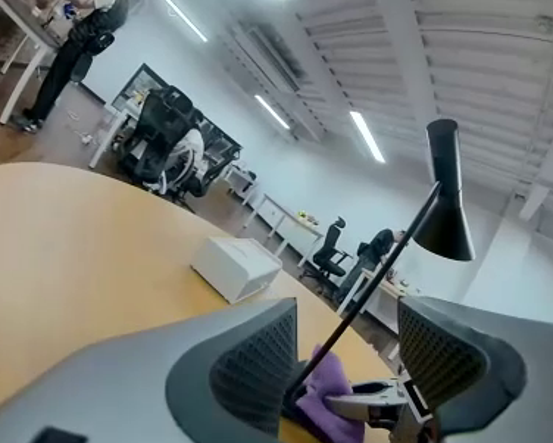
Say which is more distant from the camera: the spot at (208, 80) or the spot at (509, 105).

the spot at (208, 80)

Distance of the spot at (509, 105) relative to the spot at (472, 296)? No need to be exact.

2.6m

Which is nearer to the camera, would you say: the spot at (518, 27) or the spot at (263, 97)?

the spot at (518, 27)

